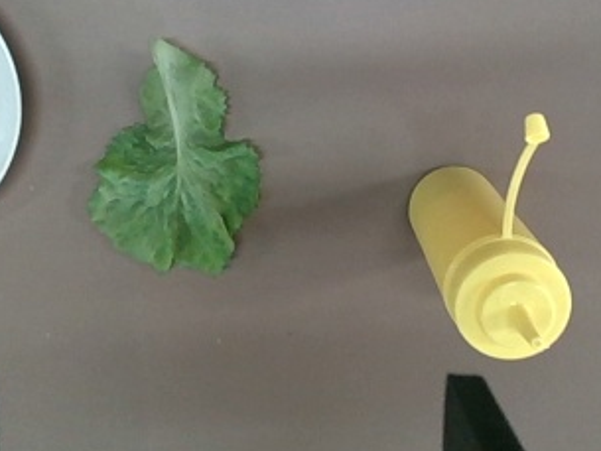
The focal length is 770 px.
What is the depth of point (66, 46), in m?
0.541
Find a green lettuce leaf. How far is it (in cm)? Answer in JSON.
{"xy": [180, 186], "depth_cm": 54.1}
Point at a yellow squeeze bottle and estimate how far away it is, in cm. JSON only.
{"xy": [503, 288], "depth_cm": 38.7}
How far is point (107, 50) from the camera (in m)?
0.541
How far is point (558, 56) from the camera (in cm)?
53.4
